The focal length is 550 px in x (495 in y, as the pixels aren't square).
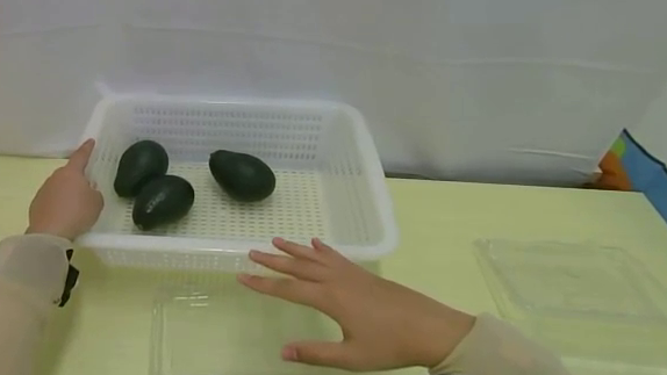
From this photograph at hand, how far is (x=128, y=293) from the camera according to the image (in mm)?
591

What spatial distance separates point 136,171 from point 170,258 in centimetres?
12.7

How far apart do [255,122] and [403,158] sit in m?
0.21

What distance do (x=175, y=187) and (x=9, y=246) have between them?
0.739 feet

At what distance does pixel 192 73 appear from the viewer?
0.67 meters

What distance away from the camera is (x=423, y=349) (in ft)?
1.44

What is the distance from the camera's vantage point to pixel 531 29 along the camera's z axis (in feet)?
2.30

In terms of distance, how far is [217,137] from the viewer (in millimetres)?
725

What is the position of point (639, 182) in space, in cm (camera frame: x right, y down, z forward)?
(38.6, -1.5, 85.2)

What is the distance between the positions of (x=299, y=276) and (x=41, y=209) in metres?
0.26

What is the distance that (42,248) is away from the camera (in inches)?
17.75

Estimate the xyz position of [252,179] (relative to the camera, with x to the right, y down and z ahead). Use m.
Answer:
(-0.100, -0.009, 0.696)

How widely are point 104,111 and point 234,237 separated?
0.769 feet

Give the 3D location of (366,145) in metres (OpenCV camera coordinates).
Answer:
(0.037, -0.055, 0.679)

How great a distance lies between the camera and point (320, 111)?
2.390 ft

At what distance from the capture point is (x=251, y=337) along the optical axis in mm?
587

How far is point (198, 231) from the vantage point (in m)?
0.66
